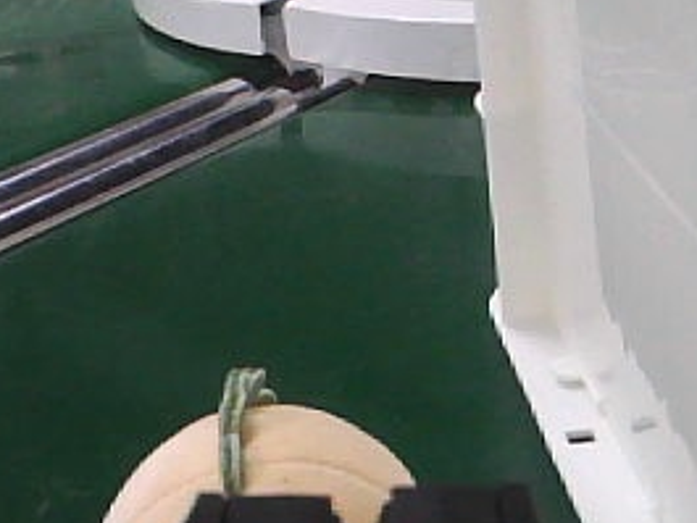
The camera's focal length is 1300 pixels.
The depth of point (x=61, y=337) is 0.50 m.
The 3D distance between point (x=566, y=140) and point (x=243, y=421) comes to 0.17 m.
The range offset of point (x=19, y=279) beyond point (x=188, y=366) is 0.09 m.
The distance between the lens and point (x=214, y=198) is 0.60 m.
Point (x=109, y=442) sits 0.43 m from the camera.
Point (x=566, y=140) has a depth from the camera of 0.39 m.
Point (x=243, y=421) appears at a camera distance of 0.26 m.
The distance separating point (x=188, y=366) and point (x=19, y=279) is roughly 0.12 m.
